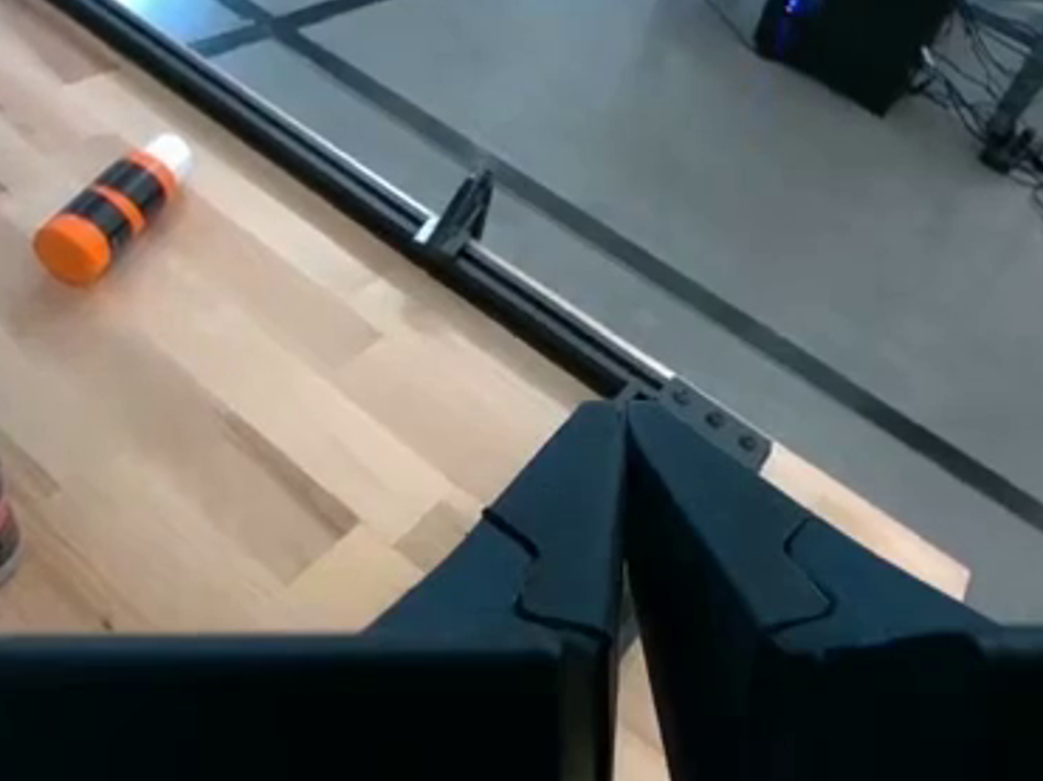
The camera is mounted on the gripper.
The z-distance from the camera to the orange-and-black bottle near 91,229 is 44 cm.
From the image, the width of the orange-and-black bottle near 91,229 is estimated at 3 cm.
